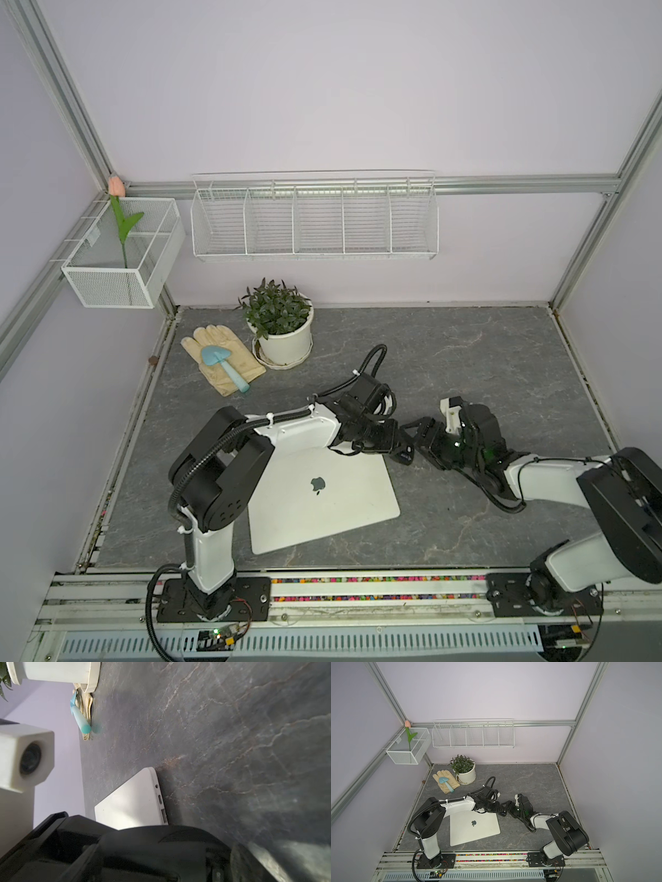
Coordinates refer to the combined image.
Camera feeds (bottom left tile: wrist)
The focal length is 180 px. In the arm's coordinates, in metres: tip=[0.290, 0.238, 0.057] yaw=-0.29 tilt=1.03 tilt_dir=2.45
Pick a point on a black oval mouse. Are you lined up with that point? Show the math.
Black oval mouse: at (171, 847)
Going straight down, the gripper lands at: (167, 855)
Gap right in the image ≈ 0.001 m
Gap up in the image ≈ 0.004 m
Image right, in the arm's axes = (cos(yaw), sin(yaw)) = (cos(-0.29), sin(-0.29)) = (0.958, -0.286)
Image up, in the arm's axes = (-sin(yaw), cos(yaw)) = (0.286, 0.958)
Move = gap right * image right + gap up * image up = 0.001 * (0.958, -0.286) + 0.004 * (0.286, 0.958) = (0.002, 0.004) m
Goal = tip + move = (0.290, 0.238) + (0.002, 0.004) = (0.292, 0.242) m
Length of the move = sqrt(0.002^2 + 0.004^2) = 0.004 m
Lined up (within 0.02 m)? 0.004 < 0.02, so yes
